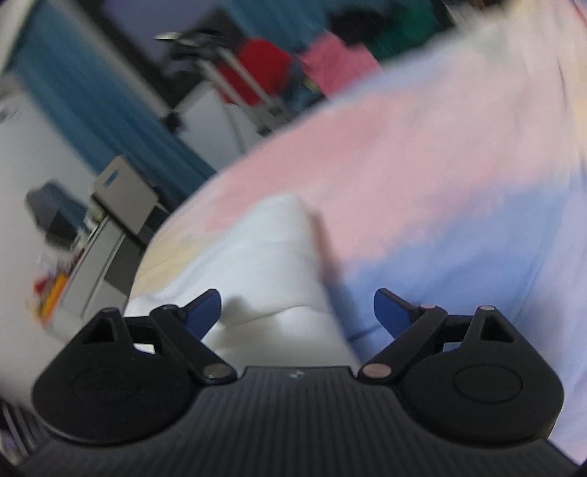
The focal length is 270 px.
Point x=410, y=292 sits 7.9 inches from the camera.
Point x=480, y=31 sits 13.9 inches from the camera.
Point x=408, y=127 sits 12.4 inches from the camera.
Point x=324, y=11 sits 45.3 inches from the camera.
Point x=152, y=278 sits 20.9 inches from the camera.
